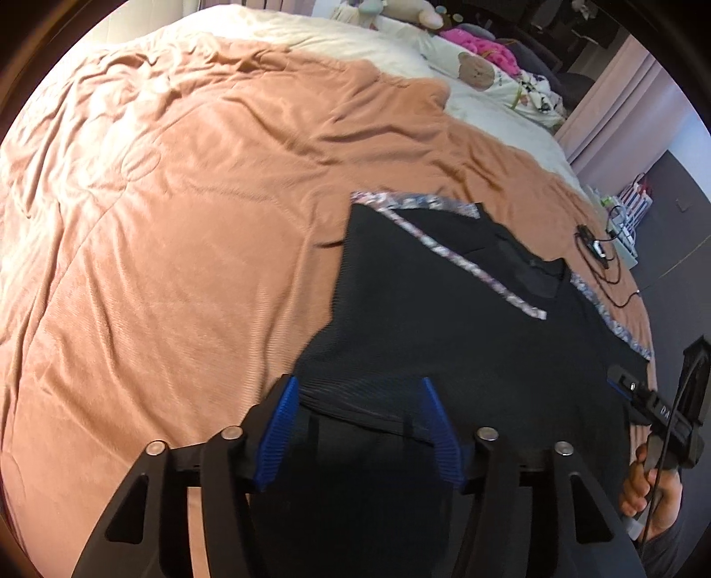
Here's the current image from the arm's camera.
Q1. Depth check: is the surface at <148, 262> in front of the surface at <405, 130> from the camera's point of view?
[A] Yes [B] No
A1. A

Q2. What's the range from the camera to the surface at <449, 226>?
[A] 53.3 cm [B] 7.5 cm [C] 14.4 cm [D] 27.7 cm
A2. D

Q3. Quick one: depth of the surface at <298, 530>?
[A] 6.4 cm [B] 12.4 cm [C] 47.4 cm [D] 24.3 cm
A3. B

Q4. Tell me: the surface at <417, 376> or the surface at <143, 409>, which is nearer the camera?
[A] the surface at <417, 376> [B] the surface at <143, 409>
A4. B

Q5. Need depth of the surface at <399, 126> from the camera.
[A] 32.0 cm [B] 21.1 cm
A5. A

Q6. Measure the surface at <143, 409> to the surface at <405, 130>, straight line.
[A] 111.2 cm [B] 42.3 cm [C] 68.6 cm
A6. B

